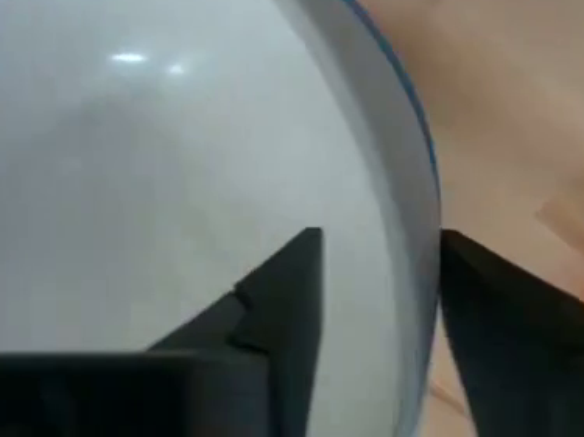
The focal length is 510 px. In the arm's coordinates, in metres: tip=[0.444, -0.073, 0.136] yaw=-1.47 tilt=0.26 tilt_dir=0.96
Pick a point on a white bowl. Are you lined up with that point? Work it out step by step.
White bowl: pixel (145, 109)
Spot straight below the gripper: (412, 157)
Error right in the picture ≈ -0.075 m
Error up in the picture ≈ 0.028 m
Picture right, in the arm's axes = (cos(yaw), sin(yaw)) = (cos(-1.47), sin(-1.47)) = (0.101, -0.995)
Picture up, in the arm's axes = (-sin(yaw), cos(yaw)) = (0.995, 0.101)
Move = error right * picture right + error up * picture up = -0.075 * (0.101, -0.995) + 0.028 * (0.995, 0.101) = (0.020, 0.077) m
Goal = tip + move = (0.444, -0.073) + (0.020, 0.077) = (0.464, 0.004) m
Distance to move = sqrt(0.020^2 + 0.077^2) = 0.080 m
Lined up (within 0.02 m)? 0.080 >= 0.02, so no
